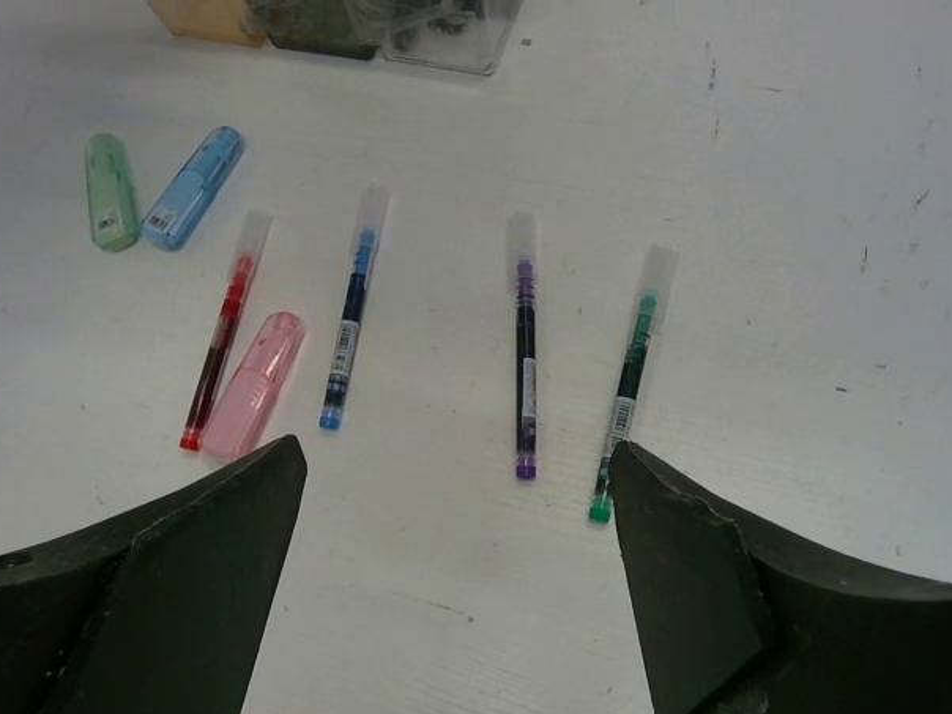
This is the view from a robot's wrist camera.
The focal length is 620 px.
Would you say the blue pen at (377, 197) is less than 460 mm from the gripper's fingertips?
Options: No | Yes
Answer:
Yes
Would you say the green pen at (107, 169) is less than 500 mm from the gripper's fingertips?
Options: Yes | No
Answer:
Yes
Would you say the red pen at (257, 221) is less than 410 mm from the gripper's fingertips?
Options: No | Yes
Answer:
Yes
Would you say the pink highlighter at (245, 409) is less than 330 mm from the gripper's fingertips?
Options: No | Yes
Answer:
Yes
